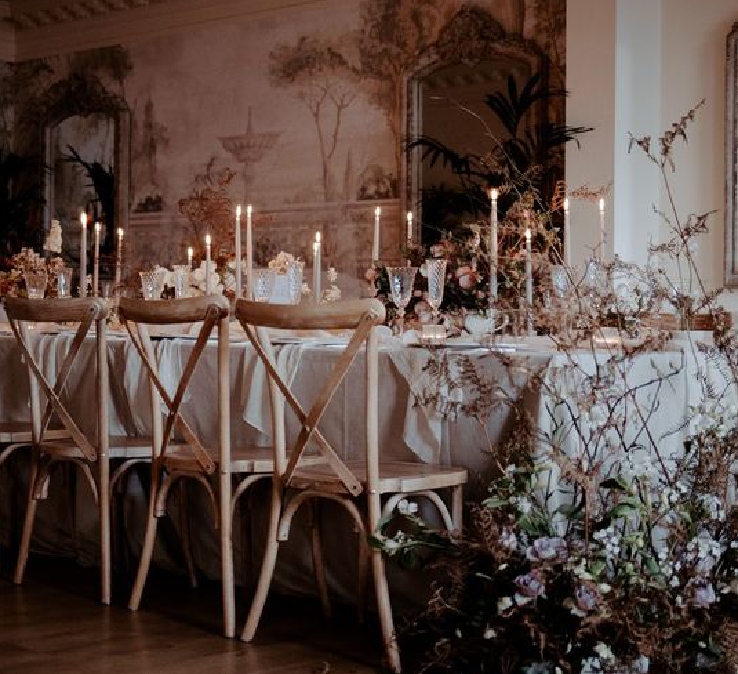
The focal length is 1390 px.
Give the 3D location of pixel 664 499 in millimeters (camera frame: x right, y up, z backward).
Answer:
(726, -399, -3428)

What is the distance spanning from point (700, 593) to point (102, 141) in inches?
367

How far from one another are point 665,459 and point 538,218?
76 centimetres

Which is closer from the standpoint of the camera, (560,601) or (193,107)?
(560,601)

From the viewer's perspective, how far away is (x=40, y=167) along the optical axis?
12114 millimetres

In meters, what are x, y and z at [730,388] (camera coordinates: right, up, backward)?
(1.00, -0.14, -3.83)

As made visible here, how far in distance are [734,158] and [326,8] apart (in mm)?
3476

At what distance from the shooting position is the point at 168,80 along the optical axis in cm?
1110

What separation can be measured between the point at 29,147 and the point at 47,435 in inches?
311

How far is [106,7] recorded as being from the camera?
37.6 feet

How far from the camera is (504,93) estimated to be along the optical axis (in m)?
8.98

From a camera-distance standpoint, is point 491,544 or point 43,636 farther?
point 43,636

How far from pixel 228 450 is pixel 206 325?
1.17 feet

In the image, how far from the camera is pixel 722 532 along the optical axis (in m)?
3.50

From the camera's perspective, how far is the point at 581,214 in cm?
817

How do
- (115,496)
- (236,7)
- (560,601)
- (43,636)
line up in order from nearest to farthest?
1. (560,601)
2. (43,636)
3. (115,496)
4. (236,7)

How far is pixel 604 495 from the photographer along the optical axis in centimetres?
359

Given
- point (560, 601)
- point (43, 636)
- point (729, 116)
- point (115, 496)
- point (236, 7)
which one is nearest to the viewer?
point (560, 601)

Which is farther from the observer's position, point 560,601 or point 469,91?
point 469,91

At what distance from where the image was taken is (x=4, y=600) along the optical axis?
4.40 m

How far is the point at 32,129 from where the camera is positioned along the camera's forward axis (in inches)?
482

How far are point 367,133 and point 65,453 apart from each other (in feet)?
18.6

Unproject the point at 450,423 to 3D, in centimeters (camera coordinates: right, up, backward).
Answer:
(23, -24, -387)
